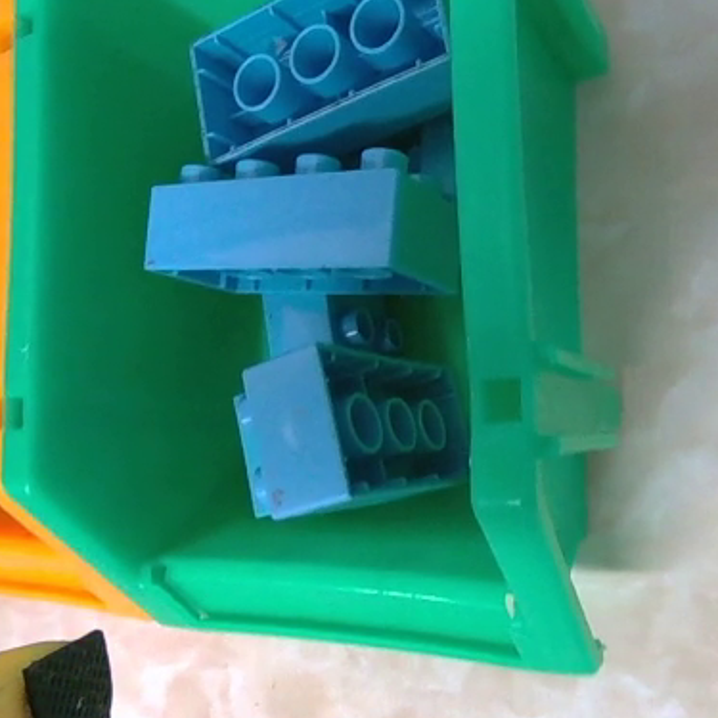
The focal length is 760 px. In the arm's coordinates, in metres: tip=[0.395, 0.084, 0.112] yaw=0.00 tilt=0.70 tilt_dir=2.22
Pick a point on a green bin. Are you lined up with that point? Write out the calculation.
Green bin: at (514, 215)
Spot straight below the gripper: (570, 611)
Offset right in the image ~ 0.001 m
Offset up in the image ~ 0.065 m
Image right, in the arm's axes = (cos(yaw), sin(yaw)) = (cos(0.00), sin(0.00)) = (1.000, 0.000)
Image up, in the arm's axes = (-sin(yaw), cos(yaw)) = (0.000, 1.000)
Move = offset right * image right + offset up * image up = 0.001 * (1.000, 0.000) + 0.065 * (0.000, 1.000) = (0.001, 0.065) m
Goal = tip + move = (0.395, 0.084) + (0.001, 0.065) = (0.396, 0.149) m
Length of the move = sqrt(0.001**2 + 0.065**2) = 0.065 m
Lined up (within 0.02 m)? 0.065 >= 0.02, so no
